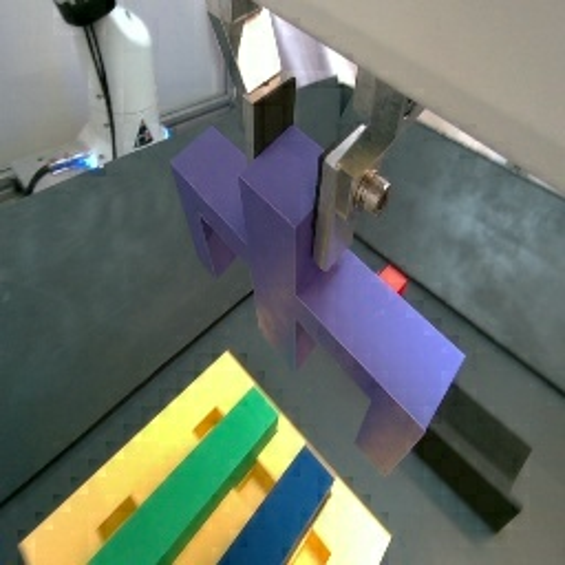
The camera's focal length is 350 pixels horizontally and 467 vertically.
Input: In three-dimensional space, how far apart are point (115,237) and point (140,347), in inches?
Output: 4.3 in.
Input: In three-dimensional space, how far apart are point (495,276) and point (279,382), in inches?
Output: 15.2 in.
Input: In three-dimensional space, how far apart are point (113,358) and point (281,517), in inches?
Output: 9.9 in.
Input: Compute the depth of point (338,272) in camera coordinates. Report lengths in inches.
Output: 6.0 in.
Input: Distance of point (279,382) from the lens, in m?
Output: 0.471 m.
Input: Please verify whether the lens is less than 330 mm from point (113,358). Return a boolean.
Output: False
